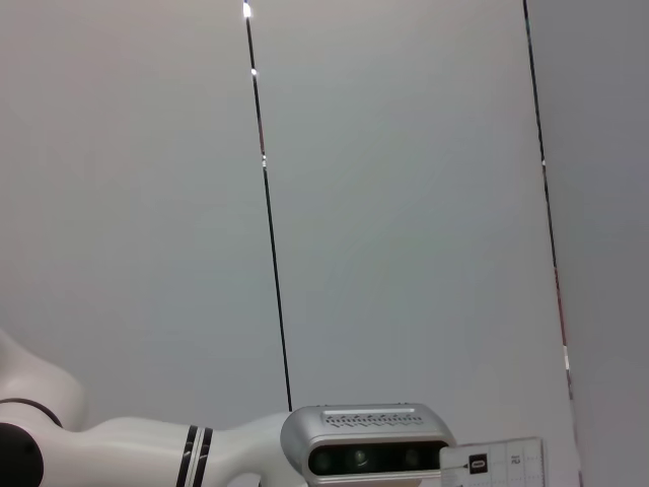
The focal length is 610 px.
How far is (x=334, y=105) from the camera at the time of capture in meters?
0.866

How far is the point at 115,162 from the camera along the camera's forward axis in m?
0.823

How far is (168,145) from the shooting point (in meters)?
0.834

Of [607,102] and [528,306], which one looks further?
[528,306]

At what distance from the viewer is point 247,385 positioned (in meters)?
0.832

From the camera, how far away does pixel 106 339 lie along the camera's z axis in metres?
0.811

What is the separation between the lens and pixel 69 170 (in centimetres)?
81.5

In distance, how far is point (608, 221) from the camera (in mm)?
747

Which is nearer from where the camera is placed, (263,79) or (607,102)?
(607,102)

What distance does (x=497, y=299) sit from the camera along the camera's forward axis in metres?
0.874

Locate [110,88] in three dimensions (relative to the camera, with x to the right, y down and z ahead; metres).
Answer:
(-0.296, -0.209, 0.828)

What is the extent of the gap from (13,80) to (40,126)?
69 mm

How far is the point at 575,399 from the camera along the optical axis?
868 millimetres

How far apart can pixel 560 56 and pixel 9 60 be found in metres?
0.724

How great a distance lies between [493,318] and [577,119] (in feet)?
0.948

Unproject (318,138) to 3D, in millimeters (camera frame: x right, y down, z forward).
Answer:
(-18, -150, 861)

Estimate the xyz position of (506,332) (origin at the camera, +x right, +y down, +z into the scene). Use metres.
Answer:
(0.248, 0.123, 0.873)

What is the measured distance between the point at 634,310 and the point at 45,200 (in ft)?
2.429

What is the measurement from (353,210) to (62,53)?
1.443ft

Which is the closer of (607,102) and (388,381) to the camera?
(607,102)

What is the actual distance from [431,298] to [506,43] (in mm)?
386
